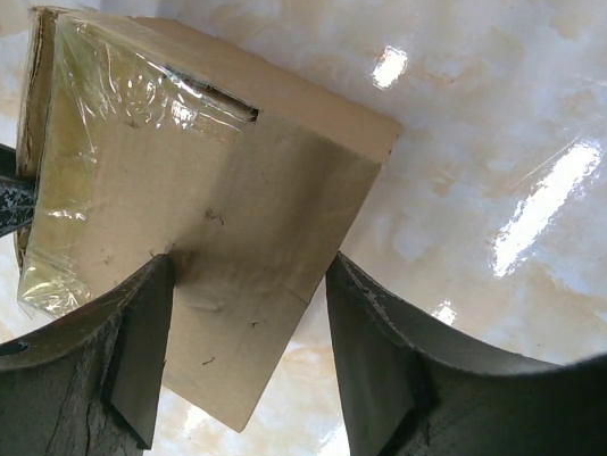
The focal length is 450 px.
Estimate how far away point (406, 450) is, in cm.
7.1
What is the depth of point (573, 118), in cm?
14.4
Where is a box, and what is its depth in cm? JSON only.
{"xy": [168, 141], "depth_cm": 13.1}
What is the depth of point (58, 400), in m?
0.062
